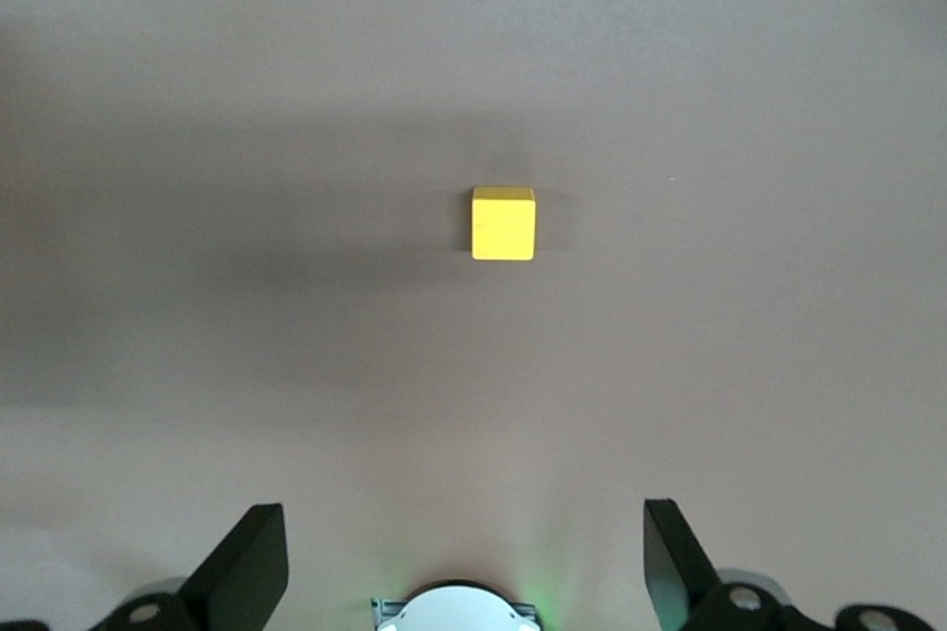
Compute the lateral displacement of the block from the center of the fingertips.
Roughly 0.013m to the right for the block.
How far should I advance the hand so its fingertips are level with the block?
Still 0.325m.
Vertical misalignment, gripper frame, to the block: how much and which way?
Looks like 0.076m up.
